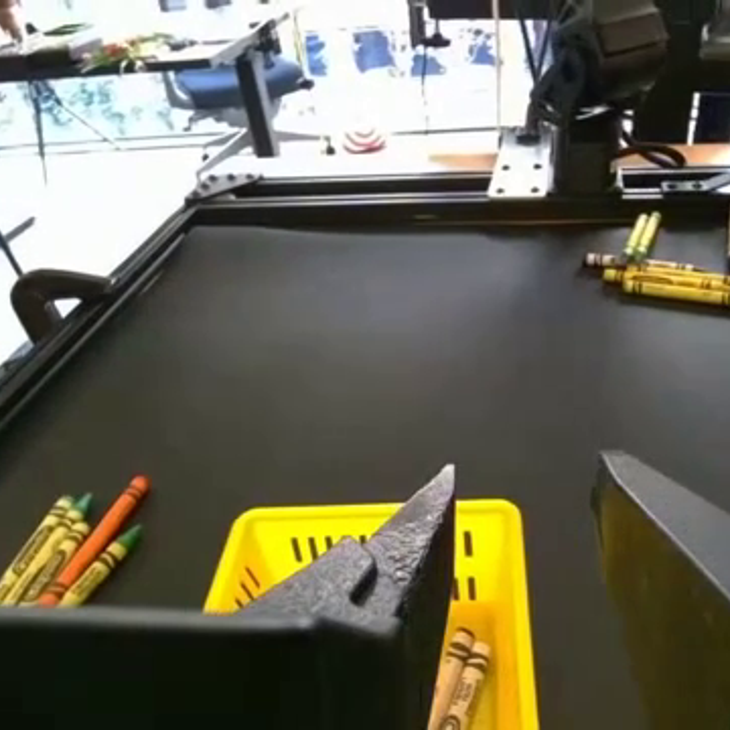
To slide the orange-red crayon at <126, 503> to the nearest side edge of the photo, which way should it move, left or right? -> Left.
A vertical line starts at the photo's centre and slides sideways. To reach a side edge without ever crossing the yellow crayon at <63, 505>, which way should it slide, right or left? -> Right.
